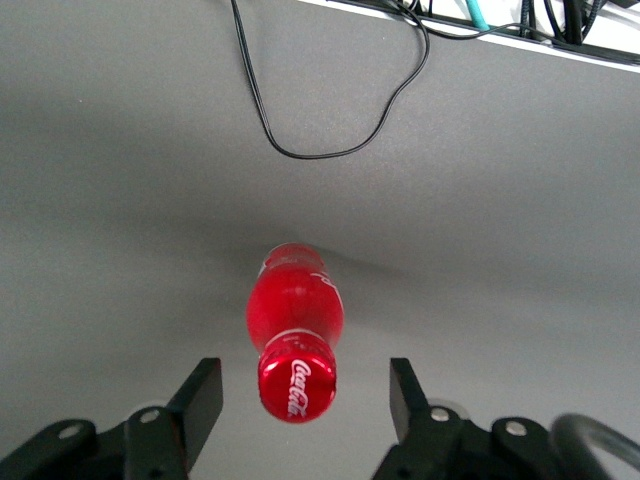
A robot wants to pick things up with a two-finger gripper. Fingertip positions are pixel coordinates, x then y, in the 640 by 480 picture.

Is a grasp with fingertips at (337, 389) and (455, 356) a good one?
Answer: No

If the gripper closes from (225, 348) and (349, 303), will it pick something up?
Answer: Yes

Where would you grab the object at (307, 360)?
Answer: [[236, 358], [353, 345]]

